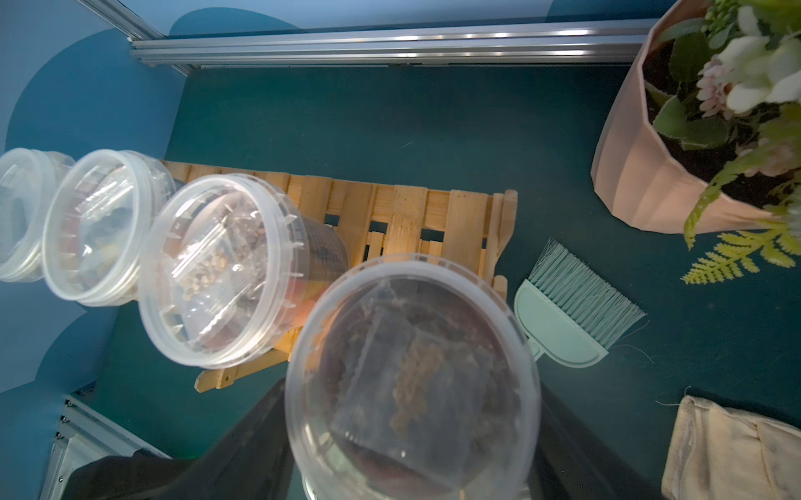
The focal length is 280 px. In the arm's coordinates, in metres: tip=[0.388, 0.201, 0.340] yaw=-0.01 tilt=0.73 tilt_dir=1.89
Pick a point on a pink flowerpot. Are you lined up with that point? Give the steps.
Pink flowerpot: pixel (641, 181)
Where the gripper would land, going straight down: (467, 324)
Offset right in the picture ≈ 0.174 m
Offset up in the picture ≈ 0.133 m
Picture right, in the arm's axes = (cos(yaw), sin(yaw)) = (cos(-0.01), sin(-0.01)) = (1.000, -0.010)
Picture up, in the arm's axes = (-sin(yaw), cos(yaw)) = (0.010, 1.000)
Move = offset right * picture right + offset up * picture up = 0.174 * (1.000, -0.010) + 0.133 * (0.010, 1.000) = (0.175, 0.131) m
New position = tip + move = (0.388, 0.201) + (0.175, 0.131) = (0.563, 0.332) m
Distance to move = sqrt(0.175^2 + 0.131^2) = 0.219 m
Lined up (within 0.02 m)? 0.219 >= 0.02, so no
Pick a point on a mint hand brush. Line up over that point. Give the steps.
Mint hand brush: pixel (572, 316)
Where the gripper would land, going straight down: (467, 324)
Offset right in the picture ≈ 0.134 m
Offset up in the picture ≈ 0.013 m
Picture right, in the arm's axes = (cos(yaw), sin(yaw)) = (cos(-0.01), sin(-0.01)) = (1.000, -0.010)
Picture up, in the arm's axes = (-sin(yaw), cos(yaw)) = (0.010, 1.000)
Move = offset right * picture right + offset up * picture up = 0.134 * (1.000, -0.010) + 0.013 * (0.010, 1.000) = (0.134, 0.012) m
New position = tip + move = (0.388, 0.201) + (0.134, 0.012) = (0.522, 0.213) m
Distance to move = sqrt(0.134^2 + 0.012^2) = 0.135 m
Lined up to begin with (within 0.02 m)? 0.135 >= 0.02, so no
